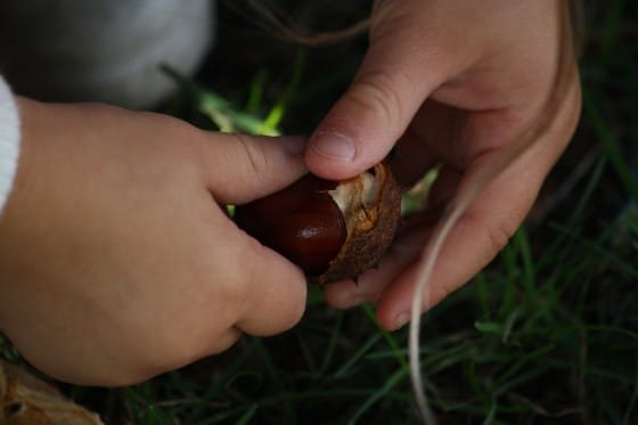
Depth to the brown husk, please. No need to be exact. around 31 centimeters
